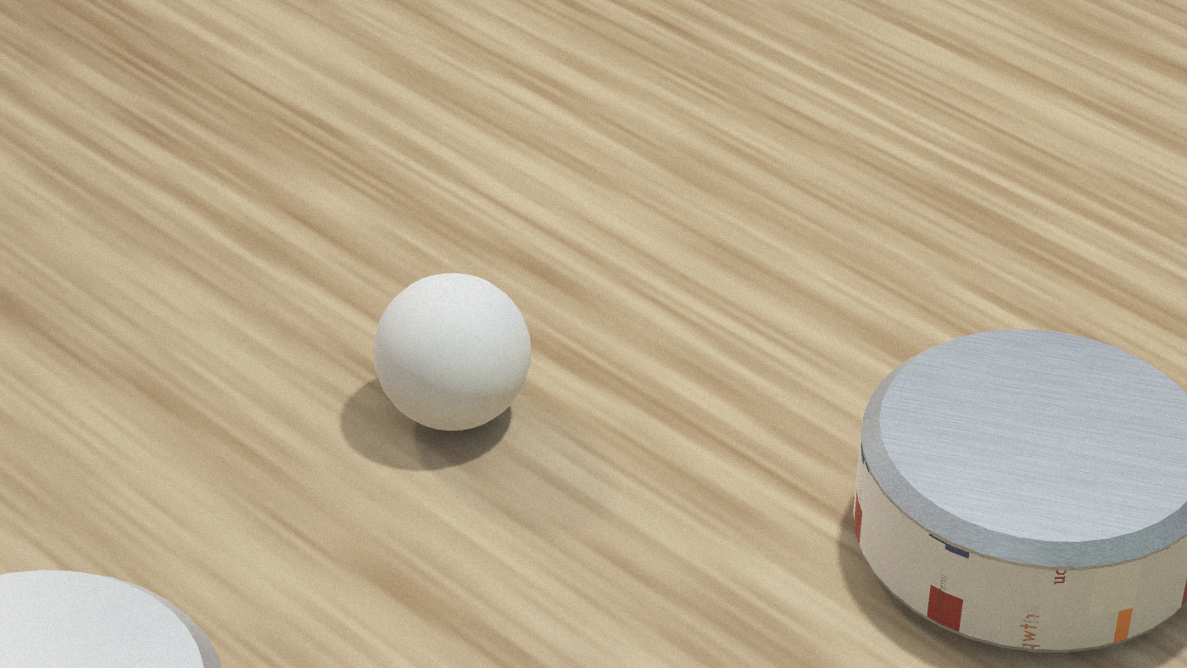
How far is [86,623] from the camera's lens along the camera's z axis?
56.0 cm

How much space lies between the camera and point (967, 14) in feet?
2.71

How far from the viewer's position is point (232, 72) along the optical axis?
0.80 meters

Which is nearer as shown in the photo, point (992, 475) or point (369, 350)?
point (992, 475)

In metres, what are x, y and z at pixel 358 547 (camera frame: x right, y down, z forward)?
(-0.057, 0.052, 0.631)

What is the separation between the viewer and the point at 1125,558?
58.4cm

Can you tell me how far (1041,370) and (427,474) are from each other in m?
0.15

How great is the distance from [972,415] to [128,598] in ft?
0.66

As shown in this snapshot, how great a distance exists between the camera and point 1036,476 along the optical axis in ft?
1.97

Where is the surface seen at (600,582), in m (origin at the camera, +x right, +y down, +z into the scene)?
(0.002, 0.059, 0.622)

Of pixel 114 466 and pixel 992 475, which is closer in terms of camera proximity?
pixel 992 475

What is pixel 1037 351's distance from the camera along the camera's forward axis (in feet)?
2.09

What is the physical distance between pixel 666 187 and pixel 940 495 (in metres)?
0.18

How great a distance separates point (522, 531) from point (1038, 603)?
0.13 meters

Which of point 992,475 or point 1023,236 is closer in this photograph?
point 992,475

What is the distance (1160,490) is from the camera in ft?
1.96

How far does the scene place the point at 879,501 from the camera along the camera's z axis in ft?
1.99
